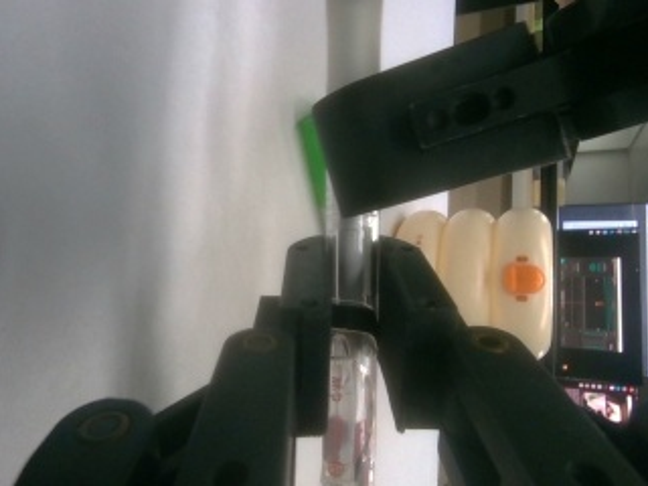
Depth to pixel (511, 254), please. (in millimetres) About 261 mm
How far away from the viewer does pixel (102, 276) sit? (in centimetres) About 10.1 cm
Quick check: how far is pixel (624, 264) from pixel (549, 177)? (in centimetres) About 73.5 cm
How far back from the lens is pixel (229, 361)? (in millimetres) About 64 mm
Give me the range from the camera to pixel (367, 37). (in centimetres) About 7.5 cm
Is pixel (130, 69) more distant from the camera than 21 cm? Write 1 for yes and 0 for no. 0
